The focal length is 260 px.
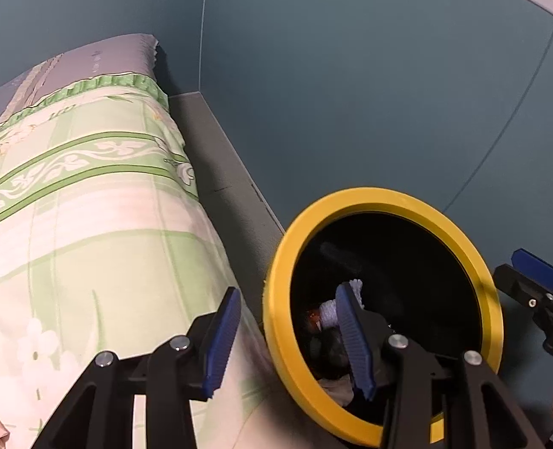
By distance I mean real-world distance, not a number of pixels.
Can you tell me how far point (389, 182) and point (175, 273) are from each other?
0.377m

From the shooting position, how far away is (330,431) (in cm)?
13.9

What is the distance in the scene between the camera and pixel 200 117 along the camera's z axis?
1271mm

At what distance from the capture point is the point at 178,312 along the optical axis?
20.1 cm

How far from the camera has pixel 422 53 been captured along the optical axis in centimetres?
27.6

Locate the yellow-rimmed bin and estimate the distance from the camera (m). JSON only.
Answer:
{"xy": [488, 278], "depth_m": 0.232}

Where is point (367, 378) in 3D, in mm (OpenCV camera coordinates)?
(27, 46, 65)

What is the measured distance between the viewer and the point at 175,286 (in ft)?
0.710

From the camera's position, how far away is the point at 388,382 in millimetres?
61

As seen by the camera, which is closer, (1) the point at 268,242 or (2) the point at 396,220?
(2) the point at 396,220

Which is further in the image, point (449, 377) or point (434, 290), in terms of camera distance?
point (434, 290)

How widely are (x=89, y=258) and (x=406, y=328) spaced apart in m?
0.408

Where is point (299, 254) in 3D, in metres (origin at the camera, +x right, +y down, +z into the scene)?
(0.020, 0.026, 0.229)

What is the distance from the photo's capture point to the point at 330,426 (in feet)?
0.450

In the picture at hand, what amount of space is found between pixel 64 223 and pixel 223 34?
1064 millimetres

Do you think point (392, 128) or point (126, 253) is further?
point (392, 128)

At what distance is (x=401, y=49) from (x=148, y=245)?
434 mm

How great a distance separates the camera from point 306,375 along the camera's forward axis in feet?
0.522
